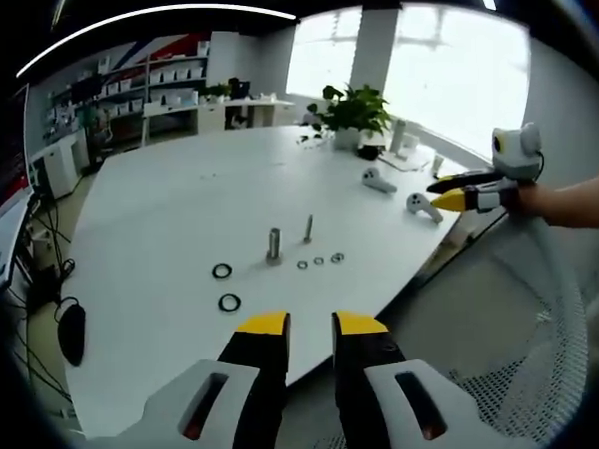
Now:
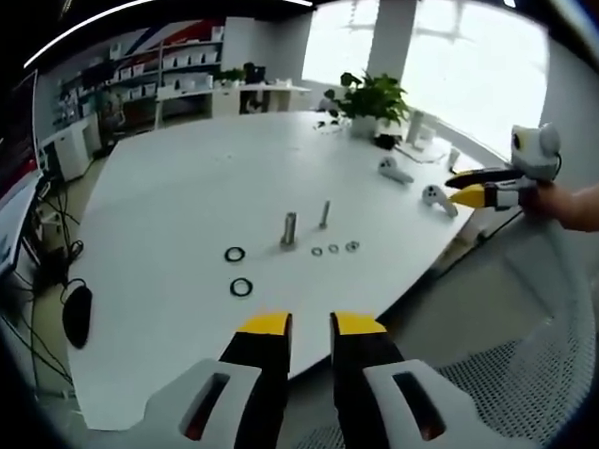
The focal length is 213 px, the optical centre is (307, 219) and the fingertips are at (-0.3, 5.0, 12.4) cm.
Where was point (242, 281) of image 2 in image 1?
[230, 297]
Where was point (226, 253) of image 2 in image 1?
[213, 270]
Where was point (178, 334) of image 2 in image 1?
[169, 349]
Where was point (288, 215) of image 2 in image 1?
[272, 231]
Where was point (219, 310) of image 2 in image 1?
[208, 326]
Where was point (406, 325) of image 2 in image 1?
[395, 332]
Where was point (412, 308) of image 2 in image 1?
[399, 315]
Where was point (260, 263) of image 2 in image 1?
[247, 279]
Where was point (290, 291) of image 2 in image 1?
[278, 305]
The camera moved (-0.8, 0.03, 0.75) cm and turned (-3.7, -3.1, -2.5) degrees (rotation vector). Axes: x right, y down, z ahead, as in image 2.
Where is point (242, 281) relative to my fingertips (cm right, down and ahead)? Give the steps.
Same point in image 1: (230, 297)
Lens distortion: small
With the camera's turn undone = (230, 297) rotated by (3.7, 3.1, 2.5) degrees = (241, 277)
Parallax in y = 277 - 281 = -4 px, too small to triangulate
Depth by eye ≈ 31.1 cm
Right of the camera ≈ -10.1 cm
Down from the camera ≈ 9.6 cm
Offset = (right, down, depth) - fingertips = (-10.1, 9.6, 31.1) - (-0.3, 5.0, 12.4) = (-9.8, 4.6, 18.7) cm
Is that point where the fingertips would close? no
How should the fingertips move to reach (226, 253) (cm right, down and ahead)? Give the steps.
Same point in image 1: (213, 270)
Lens distortion: small
With the camera's turn undone = (213, 270) rotated by (3.7, 3.1, 2.5) degrees = (226, 251)
Parallax in y = 251 - 253 = -2 px, too small to triangulate
Depth by eye ≈ 34.8 cm
Right of the camera ≈ -14.0 cm
Down from the camera ≈ 5.8 cm
Offset = (right, down, depth) - fingertips = (-14.0, 5.8, 34.8) - (-0.3, 5.0, 12.4) = (-13.7, 0.8, 22.4) cm
Is that point where the fingertips would close? no
